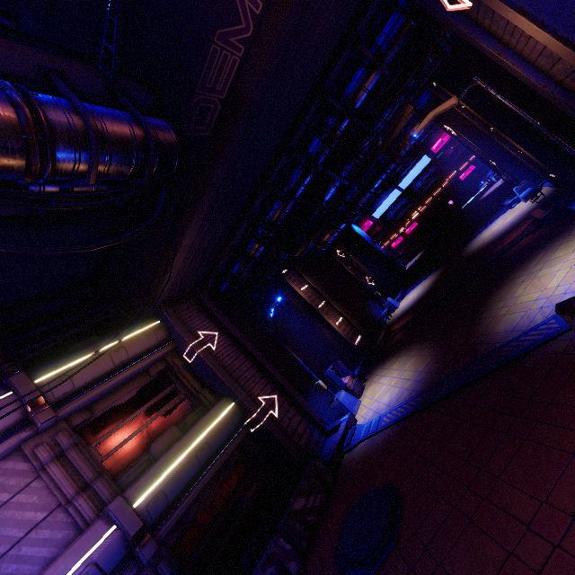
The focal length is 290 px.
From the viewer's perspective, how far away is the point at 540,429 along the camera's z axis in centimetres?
525

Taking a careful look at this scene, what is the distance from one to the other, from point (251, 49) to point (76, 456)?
39.7ft

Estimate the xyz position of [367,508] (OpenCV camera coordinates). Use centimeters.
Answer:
(200, 549, 715)

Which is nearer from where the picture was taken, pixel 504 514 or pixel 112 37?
pixel 504 514

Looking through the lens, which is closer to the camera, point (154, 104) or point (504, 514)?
point (504, 514)

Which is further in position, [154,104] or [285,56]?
[154,104]

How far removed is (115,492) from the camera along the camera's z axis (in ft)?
27.9

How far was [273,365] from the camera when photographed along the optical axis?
14188 mm

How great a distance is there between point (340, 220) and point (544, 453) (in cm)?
1766

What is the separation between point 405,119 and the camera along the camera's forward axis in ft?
50.9

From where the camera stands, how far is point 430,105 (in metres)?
16.3

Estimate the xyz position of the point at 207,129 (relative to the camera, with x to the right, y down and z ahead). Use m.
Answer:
(-2.27, -4.45, 8.11)

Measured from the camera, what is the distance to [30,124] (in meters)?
5.47

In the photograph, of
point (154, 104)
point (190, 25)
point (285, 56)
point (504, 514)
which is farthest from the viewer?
point (154, 104)

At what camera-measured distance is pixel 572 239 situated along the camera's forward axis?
9.71 m

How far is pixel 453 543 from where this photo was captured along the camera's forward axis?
489 cm

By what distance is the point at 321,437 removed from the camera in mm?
12648

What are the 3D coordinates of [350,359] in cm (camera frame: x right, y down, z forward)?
(396, 452, 1795)

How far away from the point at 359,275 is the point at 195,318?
59.3 feet

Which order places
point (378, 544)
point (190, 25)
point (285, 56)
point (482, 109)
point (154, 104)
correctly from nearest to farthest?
point (378, 544)
point (285, 56)
point (190, 25)
point (154, 104)
point (482, 109)

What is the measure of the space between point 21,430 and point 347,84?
1471cm

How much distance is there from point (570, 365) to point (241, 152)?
9477 mm

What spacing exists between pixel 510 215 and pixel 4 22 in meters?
27.2
